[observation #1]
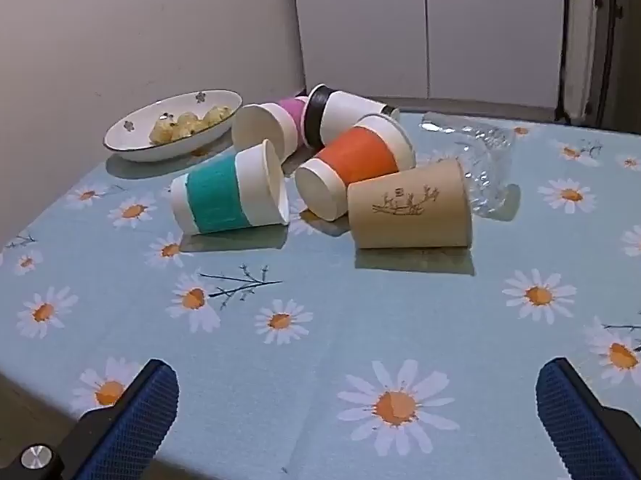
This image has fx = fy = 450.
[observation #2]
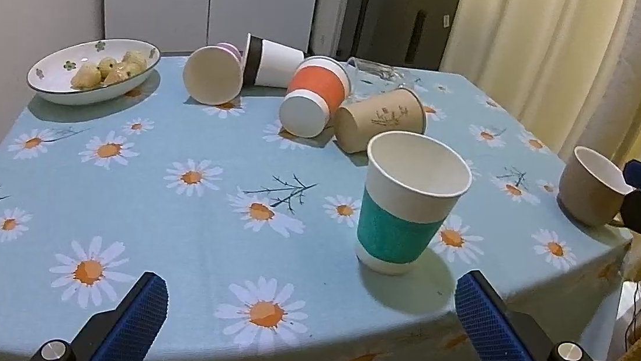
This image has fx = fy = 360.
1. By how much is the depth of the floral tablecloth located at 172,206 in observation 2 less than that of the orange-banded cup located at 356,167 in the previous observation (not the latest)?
7.8 cm.
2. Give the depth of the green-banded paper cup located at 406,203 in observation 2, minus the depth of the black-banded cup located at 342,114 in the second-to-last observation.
-23.8 cm.
